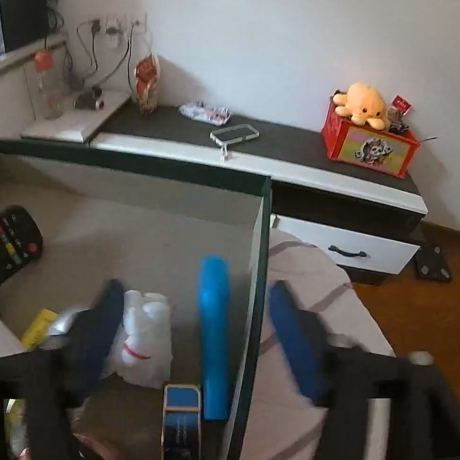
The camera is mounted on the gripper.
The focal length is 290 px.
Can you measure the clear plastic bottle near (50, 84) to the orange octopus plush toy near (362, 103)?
Approximately 41.5 in.

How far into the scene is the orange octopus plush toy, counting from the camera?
It's roughly 30.2 in from the lens.

